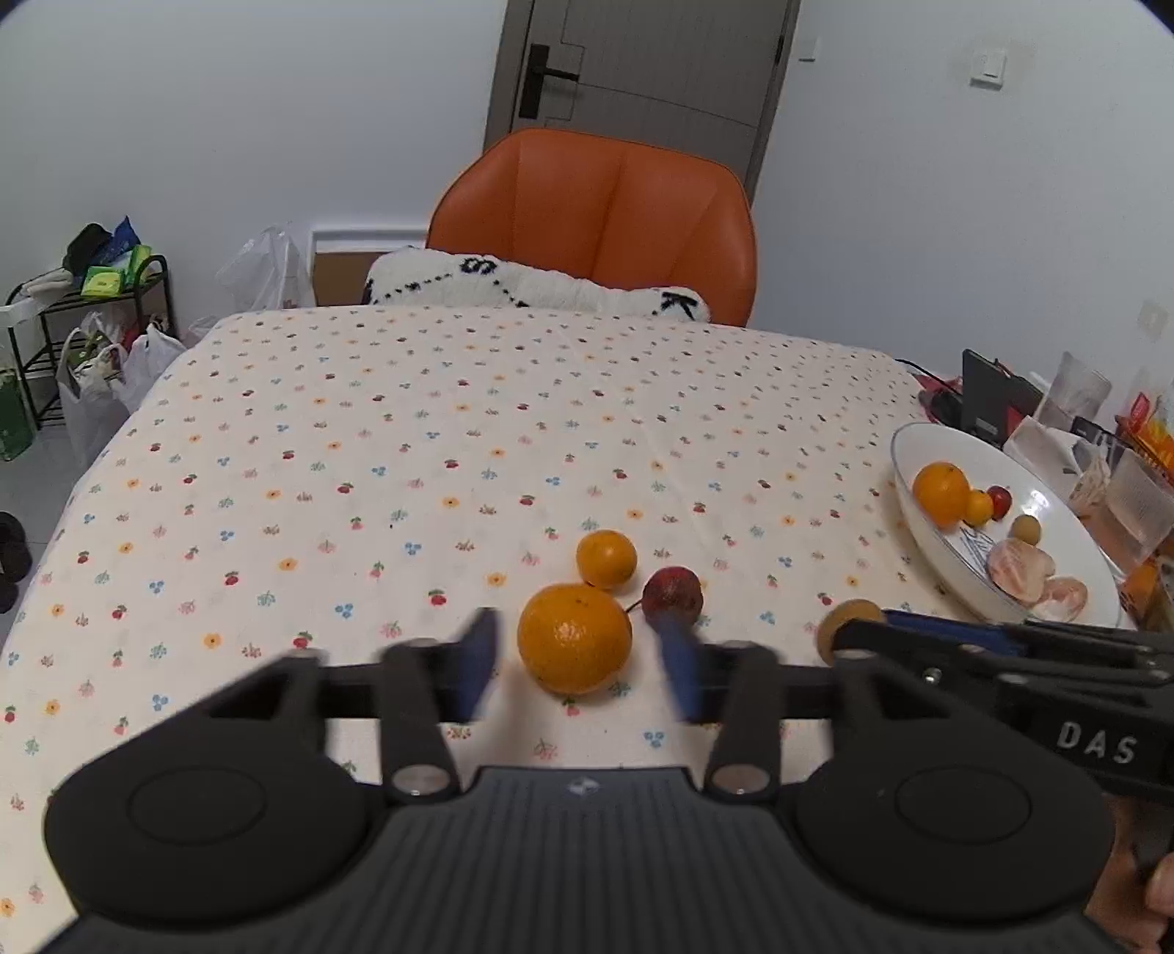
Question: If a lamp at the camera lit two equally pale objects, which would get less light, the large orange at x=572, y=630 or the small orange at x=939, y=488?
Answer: the small orange

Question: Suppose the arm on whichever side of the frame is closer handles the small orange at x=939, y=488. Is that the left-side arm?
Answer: no

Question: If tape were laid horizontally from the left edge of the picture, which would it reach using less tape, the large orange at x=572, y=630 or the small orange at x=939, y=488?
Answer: the large orange

